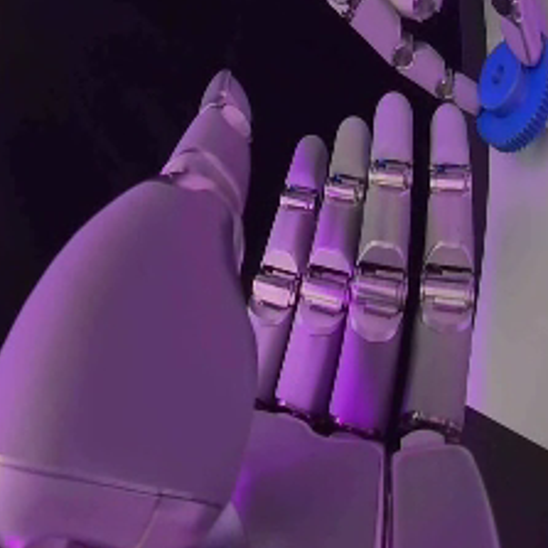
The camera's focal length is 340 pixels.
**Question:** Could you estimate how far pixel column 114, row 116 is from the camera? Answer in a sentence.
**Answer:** In camera coordinates, pixel column 114, row 116 has a depth of 20.6 inches.

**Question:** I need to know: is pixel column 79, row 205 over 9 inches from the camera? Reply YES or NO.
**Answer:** YES

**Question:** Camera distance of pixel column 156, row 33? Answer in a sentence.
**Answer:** From where the picture was taken, pixel column 156, row 33 is about 20.8 inches away.

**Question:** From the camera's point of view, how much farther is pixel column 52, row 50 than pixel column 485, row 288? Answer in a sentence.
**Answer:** Pixel column 52, row 50 is more remote from the camera than pixel column 485, row 288 by 12.3 inches.

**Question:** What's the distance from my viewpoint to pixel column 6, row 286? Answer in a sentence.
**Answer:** The distance from the camera to pixel column 6, row 286 is 20.2 inches.

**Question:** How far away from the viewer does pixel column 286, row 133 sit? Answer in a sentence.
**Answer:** Measured from the camera, pixel column 286, row 133 is 19.8 inches away.

